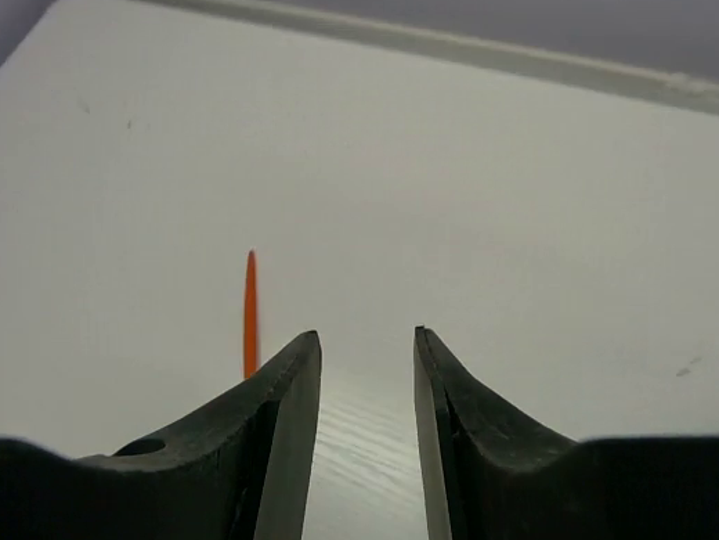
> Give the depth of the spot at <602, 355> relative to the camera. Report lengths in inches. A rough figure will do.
13 inches.
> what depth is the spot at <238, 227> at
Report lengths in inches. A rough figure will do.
16 inches.
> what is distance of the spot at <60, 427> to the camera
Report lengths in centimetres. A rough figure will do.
37 centimetres.
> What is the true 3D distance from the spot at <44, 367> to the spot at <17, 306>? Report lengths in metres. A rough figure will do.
0.06 metres.
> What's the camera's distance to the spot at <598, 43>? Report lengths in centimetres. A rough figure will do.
41 centimetres.
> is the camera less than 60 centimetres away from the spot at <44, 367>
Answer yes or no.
Yes.
